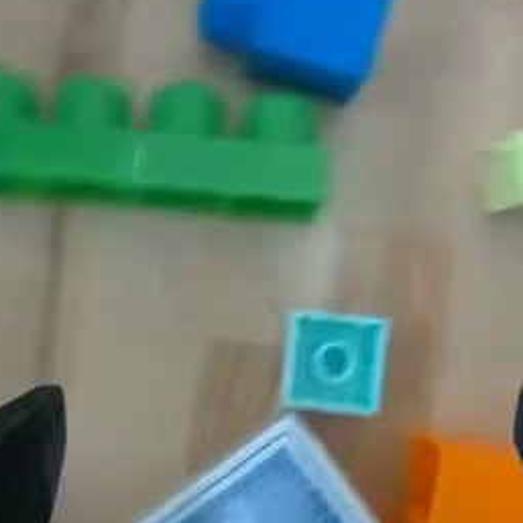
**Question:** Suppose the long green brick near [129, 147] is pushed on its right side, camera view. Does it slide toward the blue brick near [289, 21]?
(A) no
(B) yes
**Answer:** (A)

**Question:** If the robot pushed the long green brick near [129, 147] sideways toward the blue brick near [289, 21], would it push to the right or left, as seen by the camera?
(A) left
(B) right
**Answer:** (B)

